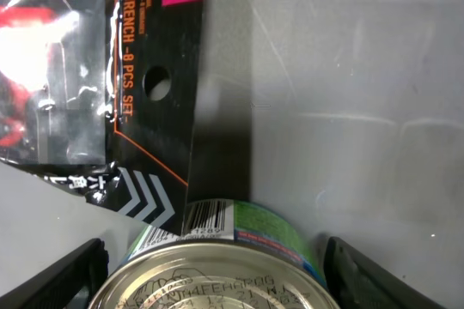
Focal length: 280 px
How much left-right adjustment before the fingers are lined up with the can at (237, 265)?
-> Right 0.7 centimetres.
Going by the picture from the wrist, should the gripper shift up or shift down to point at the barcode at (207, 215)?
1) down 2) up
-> 2
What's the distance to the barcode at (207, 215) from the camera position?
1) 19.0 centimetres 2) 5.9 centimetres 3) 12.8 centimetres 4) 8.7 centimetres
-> 4
